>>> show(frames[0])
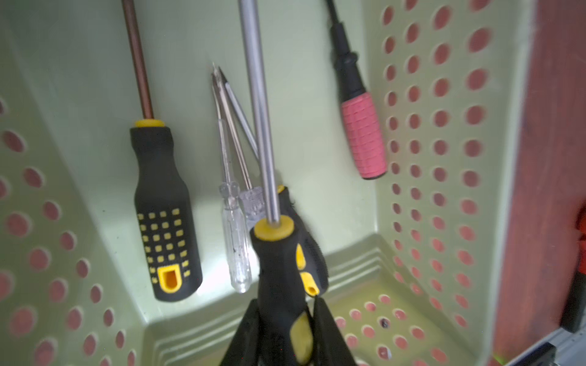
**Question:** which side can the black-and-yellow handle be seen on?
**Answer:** left

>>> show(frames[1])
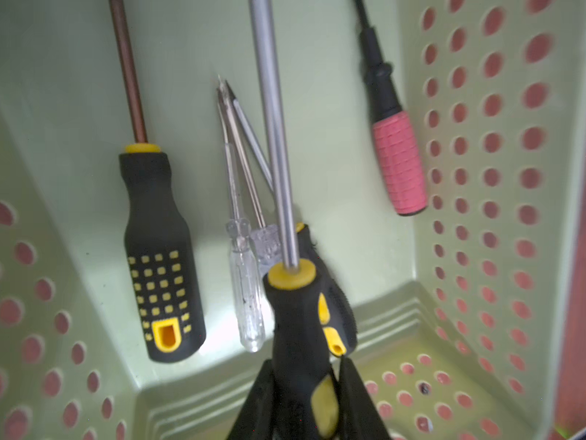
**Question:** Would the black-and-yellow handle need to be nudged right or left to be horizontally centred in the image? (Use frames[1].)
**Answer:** right

